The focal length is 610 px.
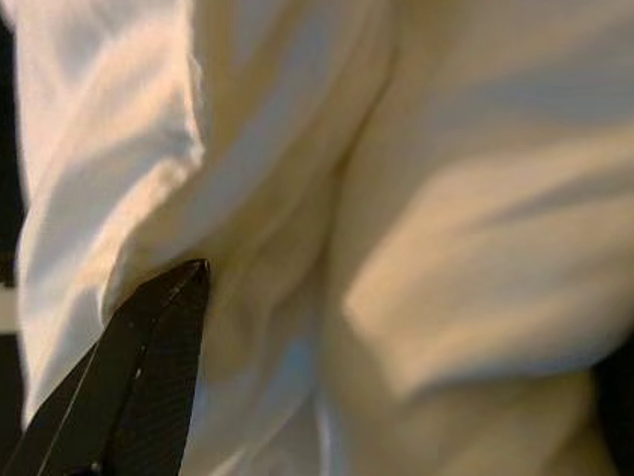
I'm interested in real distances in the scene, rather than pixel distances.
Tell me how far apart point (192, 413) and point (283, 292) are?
0.03 metres

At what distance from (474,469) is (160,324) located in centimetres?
4.8

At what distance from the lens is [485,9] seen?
3.12 inches

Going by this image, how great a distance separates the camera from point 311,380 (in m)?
0.11

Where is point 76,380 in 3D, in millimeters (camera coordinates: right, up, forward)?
(-30, -18, 79)

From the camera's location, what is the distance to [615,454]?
8.8cm

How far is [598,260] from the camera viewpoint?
0.08 m

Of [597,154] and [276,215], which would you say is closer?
[597,154]

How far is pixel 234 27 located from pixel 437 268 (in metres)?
0.04

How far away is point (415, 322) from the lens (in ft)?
0.28

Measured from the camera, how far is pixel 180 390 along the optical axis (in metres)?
0.10

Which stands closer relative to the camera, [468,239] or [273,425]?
[468,239]

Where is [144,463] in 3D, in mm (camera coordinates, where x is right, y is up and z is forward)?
(-22, -29, 81)

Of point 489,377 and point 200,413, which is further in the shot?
point 200,413

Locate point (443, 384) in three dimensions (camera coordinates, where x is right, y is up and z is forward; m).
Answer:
(0.017, -0.020, 0.084)

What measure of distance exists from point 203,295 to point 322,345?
21 mm

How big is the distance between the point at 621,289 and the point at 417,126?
34 millimetres

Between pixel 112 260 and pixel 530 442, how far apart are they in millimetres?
65

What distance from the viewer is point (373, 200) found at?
0.09 metres

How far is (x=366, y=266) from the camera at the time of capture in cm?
9.2

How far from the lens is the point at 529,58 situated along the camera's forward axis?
0.08 m
